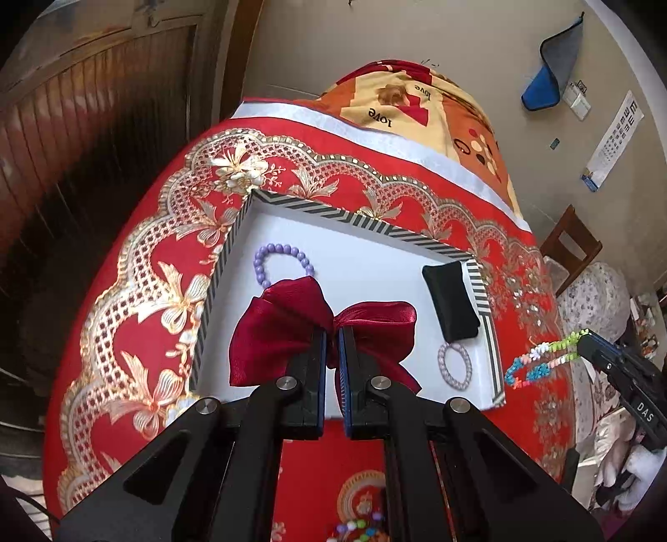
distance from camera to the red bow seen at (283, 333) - 12.1 cm
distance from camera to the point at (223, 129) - 34.9 cm
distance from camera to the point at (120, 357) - 16.8 cm
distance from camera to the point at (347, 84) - 47.7 cm
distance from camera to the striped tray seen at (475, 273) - 33.6 cm
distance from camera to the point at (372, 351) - 12.8 cm
